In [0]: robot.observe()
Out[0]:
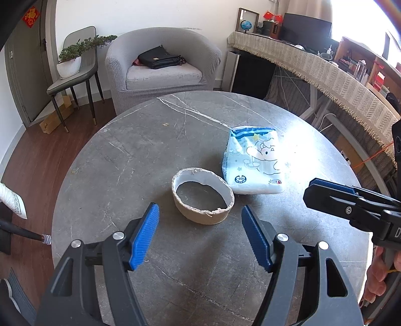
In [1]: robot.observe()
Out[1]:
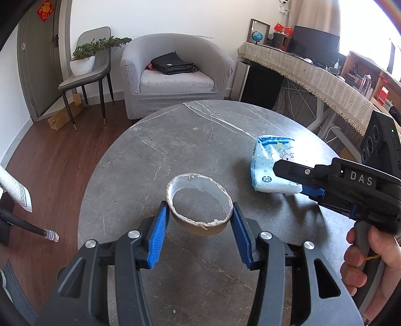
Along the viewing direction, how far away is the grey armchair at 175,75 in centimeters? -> 89.7 cm.
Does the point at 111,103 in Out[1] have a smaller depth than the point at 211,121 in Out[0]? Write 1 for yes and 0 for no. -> 0
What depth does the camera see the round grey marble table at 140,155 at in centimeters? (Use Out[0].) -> 16.8 cm.
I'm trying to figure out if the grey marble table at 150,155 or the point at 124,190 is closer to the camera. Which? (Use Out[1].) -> The point at 124,190.
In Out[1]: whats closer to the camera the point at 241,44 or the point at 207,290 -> The point at 207,290.
